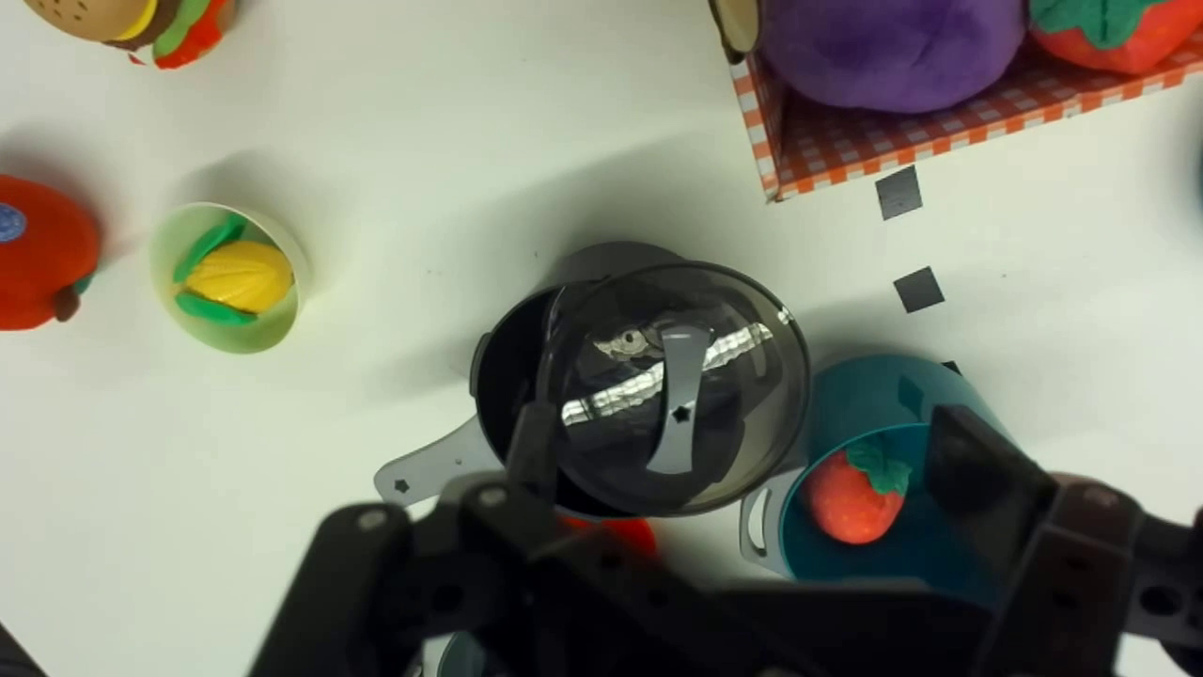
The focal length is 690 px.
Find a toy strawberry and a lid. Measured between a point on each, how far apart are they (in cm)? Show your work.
Toy strawberry: at (851, 503), depth ≈ 33.3 cm
Lid: at (728, 405), depth ≈ 27.8 cm
Offset across the image ≈ 8.6 cm
Depth offset = 33.3 - 27.8 = 5.5 cm
Total distance = √(offset across the image² + depth offset²) = √(8.6² + 5.5²) = 10.2 cm
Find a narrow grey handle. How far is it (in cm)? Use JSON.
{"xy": [681, 405], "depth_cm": 26.7}
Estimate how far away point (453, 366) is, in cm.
39.1
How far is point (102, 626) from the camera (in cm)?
53.3
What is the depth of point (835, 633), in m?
0.088
